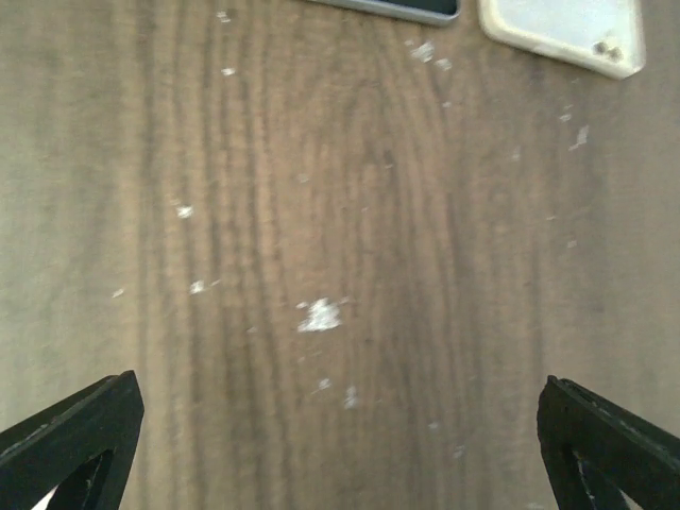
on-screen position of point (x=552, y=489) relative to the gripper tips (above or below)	below
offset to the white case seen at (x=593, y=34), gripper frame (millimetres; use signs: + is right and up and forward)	183, 91, 273
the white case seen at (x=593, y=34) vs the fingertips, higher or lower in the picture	higher
